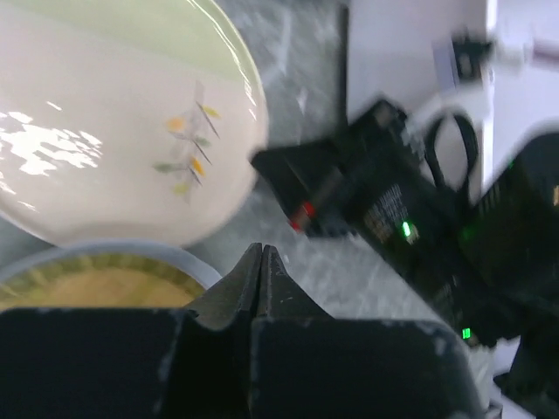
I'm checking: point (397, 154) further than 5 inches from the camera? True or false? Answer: true
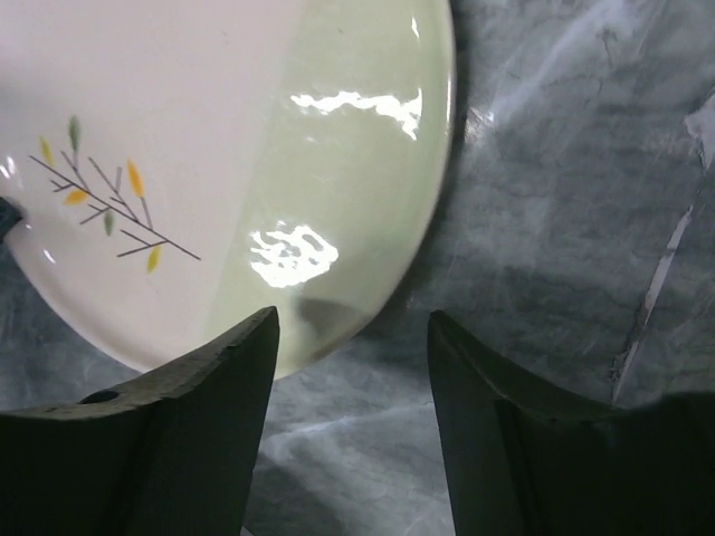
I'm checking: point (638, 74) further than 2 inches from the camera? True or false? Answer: true
